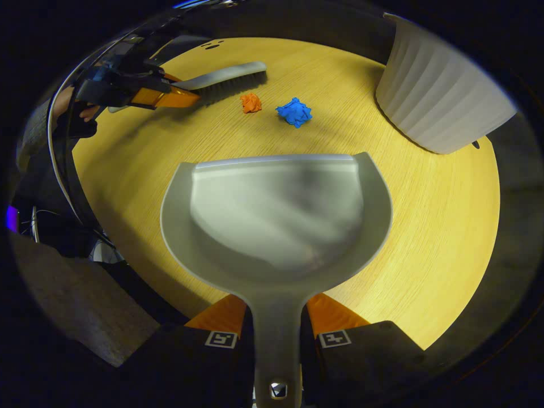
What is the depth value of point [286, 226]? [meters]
0.17 m

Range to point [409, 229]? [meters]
0.19 m

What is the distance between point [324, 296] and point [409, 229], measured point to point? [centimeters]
17 cm

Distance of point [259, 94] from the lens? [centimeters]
25 cm

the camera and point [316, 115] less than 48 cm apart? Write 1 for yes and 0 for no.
1

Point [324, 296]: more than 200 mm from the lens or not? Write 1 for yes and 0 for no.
0

